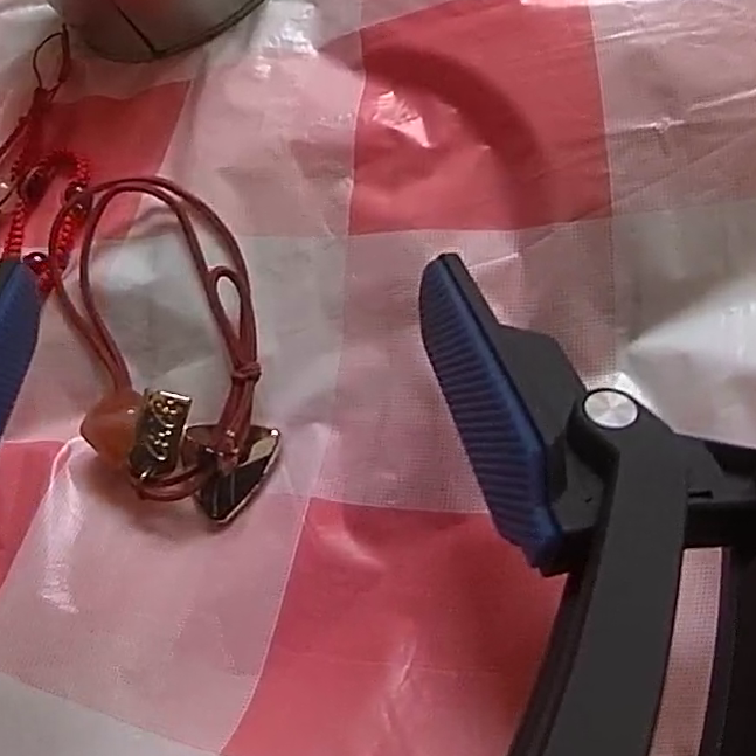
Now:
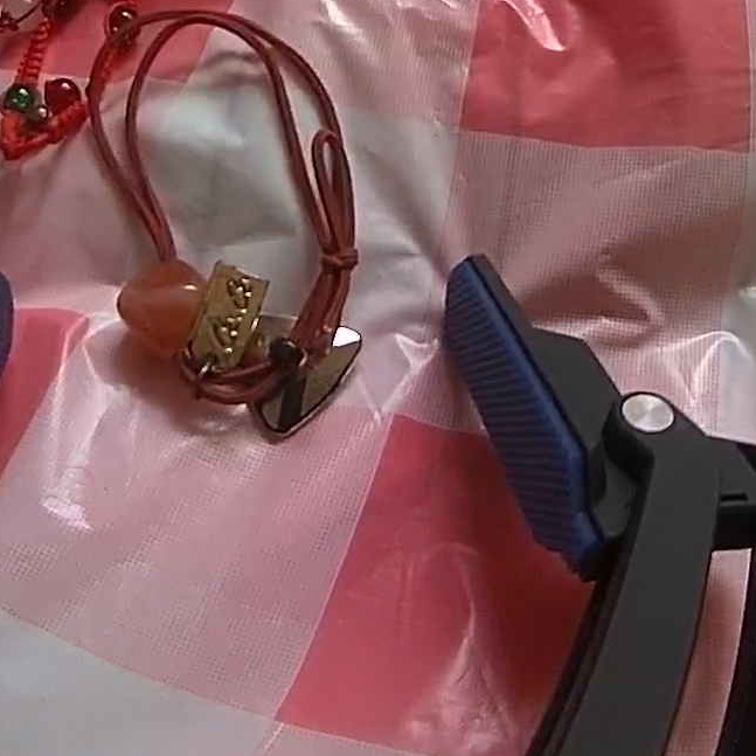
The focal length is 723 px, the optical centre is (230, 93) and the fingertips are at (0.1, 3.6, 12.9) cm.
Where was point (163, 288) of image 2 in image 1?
[112, 413]
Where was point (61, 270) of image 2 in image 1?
[47, 408]
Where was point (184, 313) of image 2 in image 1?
[125, 433]
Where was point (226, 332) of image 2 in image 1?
[159, 444]
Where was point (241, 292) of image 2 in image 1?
[168, 411]
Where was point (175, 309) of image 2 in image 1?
[119, 429]
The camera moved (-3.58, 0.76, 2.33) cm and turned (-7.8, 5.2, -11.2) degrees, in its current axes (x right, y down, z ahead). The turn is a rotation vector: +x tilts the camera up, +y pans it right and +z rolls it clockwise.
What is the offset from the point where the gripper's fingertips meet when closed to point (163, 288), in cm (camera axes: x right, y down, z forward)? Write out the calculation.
In image 1: (112, 413)
Lens distortion: too large to triangulate
Estimated depth ≈ 11.6 cm
Right of the camera = (x - centre x) · depth / focal length = (163 - 230) · 11.6 / 723 = -1.1 cm
Down from the camera = (y - centre y) · depth / focal length = (288 - 93) · 11.6 / 723 = 3.1 cm
Offset = (right, down, depth) - fingertips = (-1.1, 3.1, 11.6) - (0.1, 3.6, 12.9) = (-1.2, -0.5, -1.3) cm
Between the fingers? yes
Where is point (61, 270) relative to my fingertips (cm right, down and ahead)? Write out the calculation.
In image 1: (47, 408)
Lens distortion: too large to triangulate
Estimated depth ≈ 13.1 cm
Right of the camera ≈ -3.2 cm
Down from the camera ≈ 3.3 cm
Offset = (right, down, depth) - fingertips = (-3.2, 3.3, 13.1) - (0.1, 3.6, 12.9) = (-3.3, -0.3, 0.2) cm
Between the fingers? maybe
